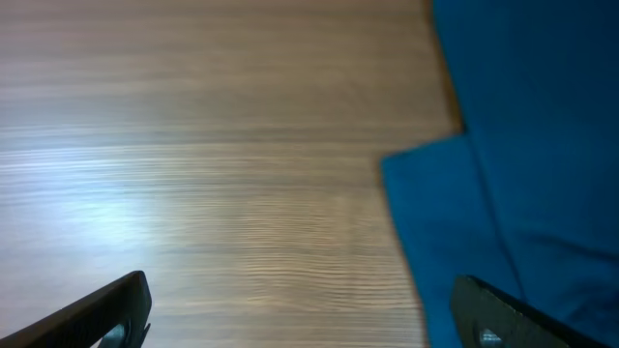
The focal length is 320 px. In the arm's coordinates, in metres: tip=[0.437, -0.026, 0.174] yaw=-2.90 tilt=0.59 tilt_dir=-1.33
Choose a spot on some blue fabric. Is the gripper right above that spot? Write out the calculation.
Blue fabric: pixel (532, 49)
Going straight down, the gripper lands at: (307, 247)
Offset right in the image ≈ 0.199 m
Offset up in the image ≈ 0.171 m
Image right, in the arm's axes = (cos(yaw), sin(yaw)) = (cos(-2.90), sin(-2.90)) = (-0.971, -0.239)
Image up, in the arm's axes = (-sin(yaw), cos(yaw)) = (0.239, -0.971)
Move = offset right × image right + offset up × image up = 0.199 × (-0.971, -0.239) + 0.171 × (0.239, -0.971) = (-0.152, -0.214) m
New position = tip + move = (0.437, -0.026) + (-0.152, -0.214) = (0.285, -0.240) m
Length of the move = √((-0.152)² + (-0.214)²) = 0.262 m
Lined up (within 0.02 m)? 0.262 ≥ 0.02, so no
